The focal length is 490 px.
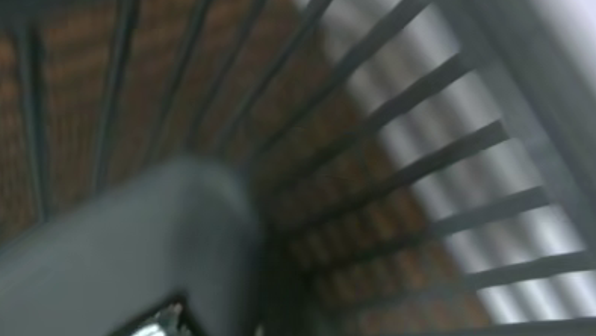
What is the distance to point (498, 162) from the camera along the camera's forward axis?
0.238m

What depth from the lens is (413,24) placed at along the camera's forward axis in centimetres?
23.2

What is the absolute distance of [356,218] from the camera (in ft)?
1.042

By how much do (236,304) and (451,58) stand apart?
23.2 centimetres

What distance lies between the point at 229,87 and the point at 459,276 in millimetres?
170

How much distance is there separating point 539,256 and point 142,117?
20.9 centimetres

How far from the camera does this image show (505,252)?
0.837 feet

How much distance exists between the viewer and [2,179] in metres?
0.213

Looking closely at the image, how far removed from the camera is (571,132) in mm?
216

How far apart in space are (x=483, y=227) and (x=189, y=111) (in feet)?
0.573

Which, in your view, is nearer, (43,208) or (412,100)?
(412,100)

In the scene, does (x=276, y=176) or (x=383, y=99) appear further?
(x=276, y=176)

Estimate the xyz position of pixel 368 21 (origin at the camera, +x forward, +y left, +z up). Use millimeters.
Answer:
(243, -33, 69)

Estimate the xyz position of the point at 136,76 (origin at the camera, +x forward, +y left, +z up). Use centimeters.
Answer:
(20.9, 6.9, 3.9)

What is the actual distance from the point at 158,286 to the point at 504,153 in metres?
0.239

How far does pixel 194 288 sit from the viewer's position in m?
0.352

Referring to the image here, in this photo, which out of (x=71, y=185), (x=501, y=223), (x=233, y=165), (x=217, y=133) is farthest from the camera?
(x=233, y=165)

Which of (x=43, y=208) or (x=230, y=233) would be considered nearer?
(x=43, y=208)

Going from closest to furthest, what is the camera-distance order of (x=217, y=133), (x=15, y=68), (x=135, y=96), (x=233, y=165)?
(x=15, y=68) → (x=135, y=96) → (x=217, y=133) → (x=233, y=165)

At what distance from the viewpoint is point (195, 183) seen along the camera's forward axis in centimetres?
37.1

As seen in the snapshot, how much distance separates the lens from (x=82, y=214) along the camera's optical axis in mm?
323

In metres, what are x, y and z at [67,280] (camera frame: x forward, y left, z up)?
(0.313, 0.154, -0.075)

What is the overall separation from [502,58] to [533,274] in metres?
0.109
